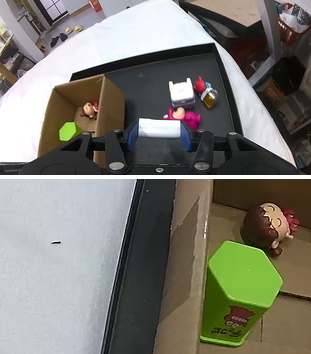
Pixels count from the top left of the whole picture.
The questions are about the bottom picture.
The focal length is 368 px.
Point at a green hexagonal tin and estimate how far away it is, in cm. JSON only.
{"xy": [238, 295], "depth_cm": 21.2}
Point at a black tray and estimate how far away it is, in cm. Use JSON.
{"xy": [127, 255], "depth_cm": 27.2}
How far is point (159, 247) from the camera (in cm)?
28.0
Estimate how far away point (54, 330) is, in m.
0.244
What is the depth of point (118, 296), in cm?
26.0
